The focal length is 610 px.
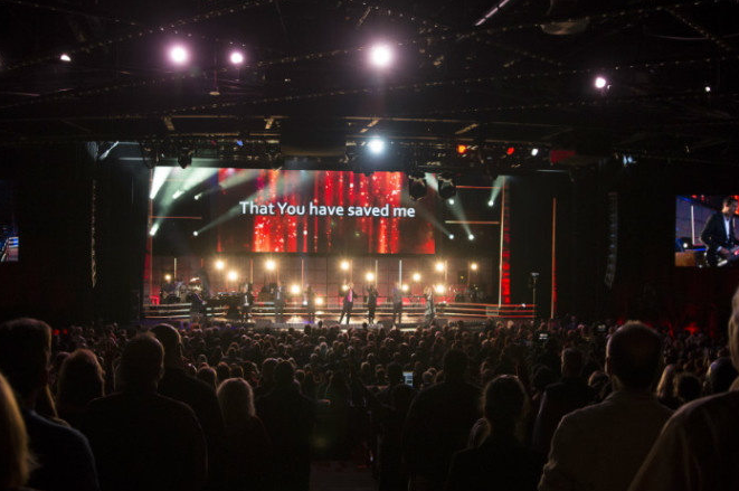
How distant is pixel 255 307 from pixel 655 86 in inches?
700

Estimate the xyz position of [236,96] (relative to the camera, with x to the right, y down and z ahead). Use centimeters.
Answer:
(-204, -228, 931)

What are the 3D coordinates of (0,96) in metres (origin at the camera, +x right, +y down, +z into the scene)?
(-6.10, -2.46, 9.91)

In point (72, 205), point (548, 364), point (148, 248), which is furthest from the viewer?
point (148, 248)

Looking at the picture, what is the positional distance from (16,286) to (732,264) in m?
20.8

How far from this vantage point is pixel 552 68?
294 inches

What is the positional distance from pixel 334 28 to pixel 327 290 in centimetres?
2030

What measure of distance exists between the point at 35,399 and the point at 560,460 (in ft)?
6.04

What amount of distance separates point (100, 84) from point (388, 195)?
1665 cm

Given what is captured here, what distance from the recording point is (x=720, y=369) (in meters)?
3.62

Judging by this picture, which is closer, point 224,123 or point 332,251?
point 224,123

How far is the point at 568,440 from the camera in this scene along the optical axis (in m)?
2.23

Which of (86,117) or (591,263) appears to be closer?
(86,117)

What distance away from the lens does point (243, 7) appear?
214 inches

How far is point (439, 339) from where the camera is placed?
10.9 m

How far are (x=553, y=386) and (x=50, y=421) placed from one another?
113 inches

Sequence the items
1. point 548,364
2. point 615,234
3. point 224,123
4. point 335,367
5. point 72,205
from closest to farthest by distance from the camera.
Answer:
1. point 548,364
2. point 335,367
3. point 224,123
4. point 72,205
5. point 615,234

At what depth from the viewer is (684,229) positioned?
1971cm

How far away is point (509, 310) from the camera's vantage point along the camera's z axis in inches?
947

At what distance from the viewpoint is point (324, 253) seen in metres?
24.2

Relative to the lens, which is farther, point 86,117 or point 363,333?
point 363,333

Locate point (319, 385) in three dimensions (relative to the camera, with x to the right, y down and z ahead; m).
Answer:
(-0.65, 1.79, 7.82)

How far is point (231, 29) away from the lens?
749 cm
